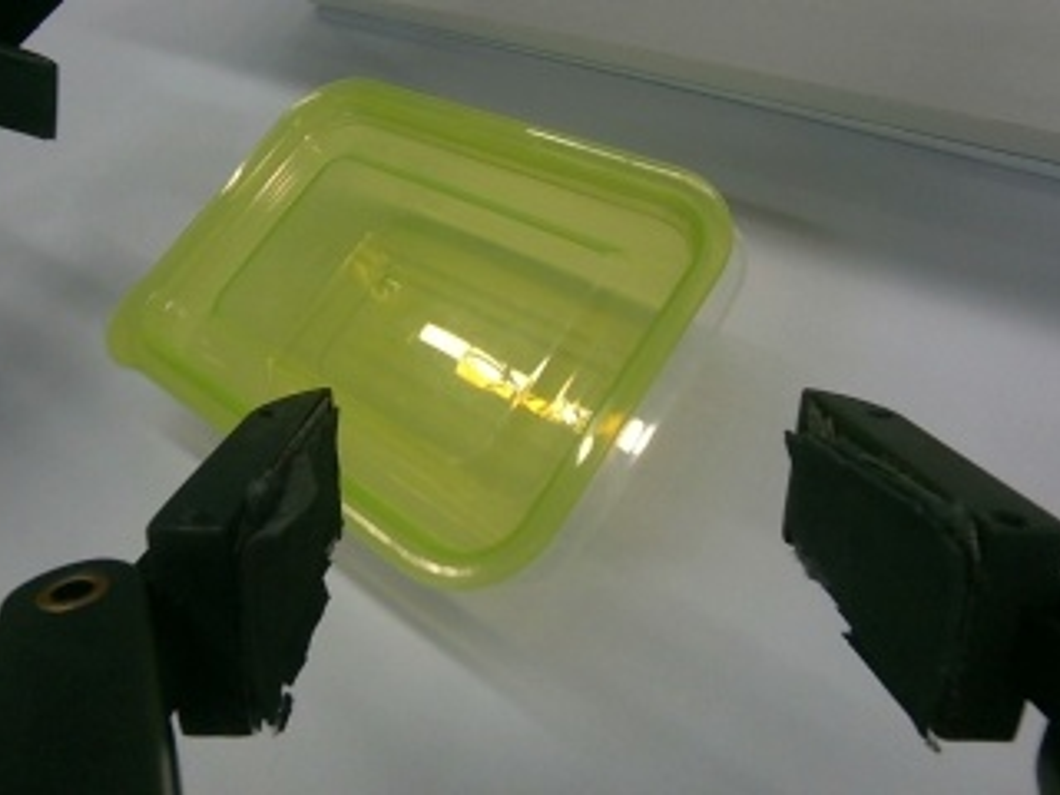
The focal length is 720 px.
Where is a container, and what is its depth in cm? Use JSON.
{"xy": [448, 313], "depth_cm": 23.2}
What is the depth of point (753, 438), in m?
0.188
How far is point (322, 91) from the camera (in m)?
0.223
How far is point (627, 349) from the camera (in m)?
0.206
